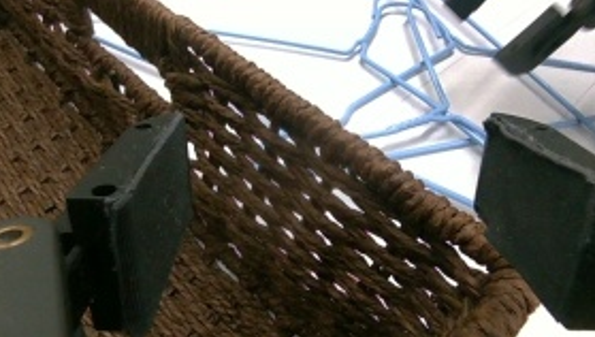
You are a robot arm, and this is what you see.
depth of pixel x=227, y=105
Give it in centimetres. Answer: 17.3 cm or so.
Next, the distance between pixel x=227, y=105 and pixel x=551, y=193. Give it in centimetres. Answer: Around 11.8 cm, point to point.
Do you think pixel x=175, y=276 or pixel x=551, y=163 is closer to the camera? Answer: The closer one is pixel x=551, y=163.
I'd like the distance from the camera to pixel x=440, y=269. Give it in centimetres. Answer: 12.4 cm.
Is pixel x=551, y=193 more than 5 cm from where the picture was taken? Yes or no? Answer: yes
